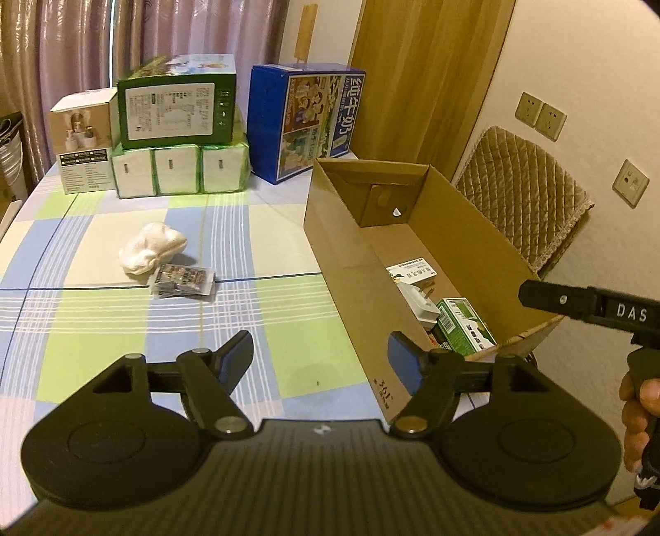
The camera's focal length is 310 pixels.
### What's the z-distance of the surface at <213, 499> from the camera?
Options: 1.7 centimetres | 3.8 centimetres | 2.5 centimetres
3.8 centimetres

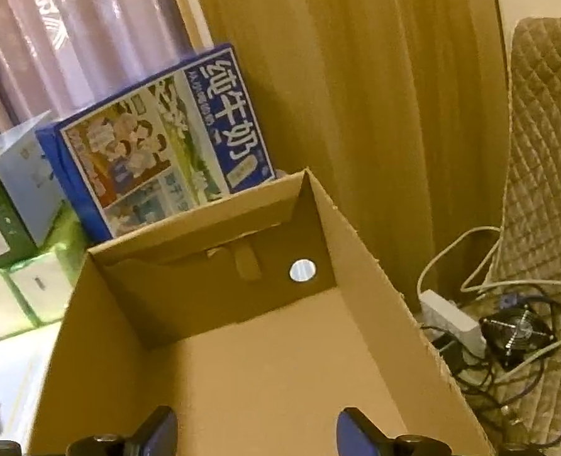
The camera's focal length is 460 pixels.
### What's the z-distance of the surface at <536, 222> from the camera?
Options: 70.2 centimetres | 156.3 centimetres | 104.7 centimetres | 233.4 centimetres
70.2 centimetres

